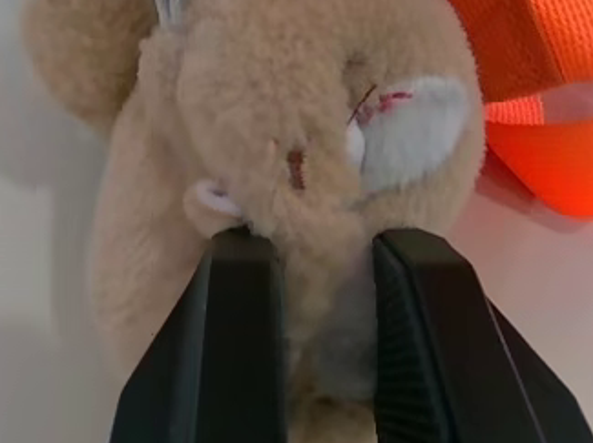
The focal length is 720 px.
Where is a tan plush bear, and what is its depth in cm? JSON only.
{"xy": [280, 124], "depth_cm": 8.7}
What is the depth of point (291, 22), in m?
0.090
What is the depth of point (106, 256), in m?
0.110
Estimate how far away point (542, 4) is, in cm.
13.2
